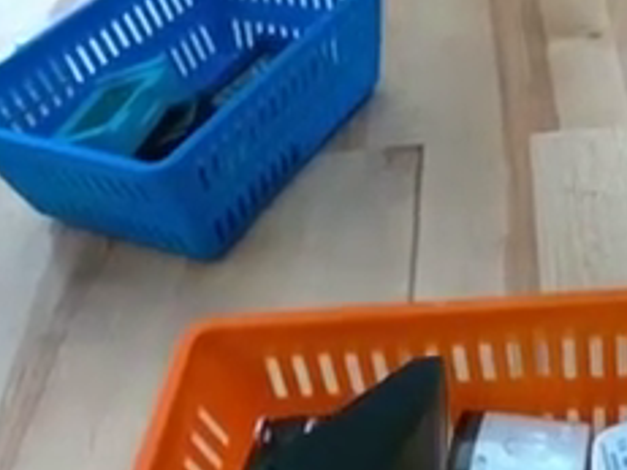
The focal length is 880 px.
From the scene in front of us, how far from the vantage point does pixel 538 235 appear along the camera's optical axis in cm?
30.7

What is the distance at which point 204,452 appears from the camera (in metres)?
0.224

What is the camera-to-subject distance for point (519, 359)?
21.9 centimetres

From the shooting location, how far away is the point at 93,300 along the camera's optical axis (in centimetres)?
34.0

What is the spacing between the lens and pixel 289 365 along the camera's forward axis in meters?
0.234

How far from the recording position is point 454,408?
0.755 feet

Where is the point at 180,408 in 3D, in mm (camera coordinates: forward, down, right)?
(220, 41, -30)

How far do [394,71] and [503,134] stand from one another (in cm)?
7.6

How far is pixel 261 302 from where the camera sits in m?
0.318

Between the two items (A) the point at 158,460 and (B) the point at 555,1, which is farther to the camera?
(B) the point at 555,1

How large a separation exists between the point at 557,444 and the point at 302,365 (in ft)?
0.235

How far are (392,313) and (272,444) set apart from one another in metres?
0.043

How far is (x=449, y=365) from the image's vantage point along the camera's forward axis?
223mm

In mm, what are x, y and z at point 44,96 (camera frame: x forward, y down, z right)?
(382, -55, -103)

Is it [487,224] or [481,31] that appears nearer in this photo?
[487,224]

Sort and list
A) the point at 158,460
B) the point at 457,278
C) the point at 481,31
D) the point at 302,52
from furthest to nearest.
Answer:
the point at 481,31
the point at 302,52
the point at 457,278
the point at 158,460

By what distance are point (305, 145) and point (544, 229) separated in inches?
4.18

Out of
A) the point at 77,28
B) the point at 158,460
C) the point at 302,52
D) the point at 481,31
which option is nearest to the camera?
the point at 158,460

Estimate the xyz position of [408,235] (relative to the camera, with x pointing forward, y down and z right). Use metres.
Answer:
(0.325, 0.000, 0.035)

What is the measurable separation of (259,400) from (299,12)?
0.729ft

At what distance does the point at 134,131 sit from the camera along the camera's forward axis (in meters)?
0.357

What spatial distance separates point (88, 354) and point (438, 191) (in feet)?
0.444
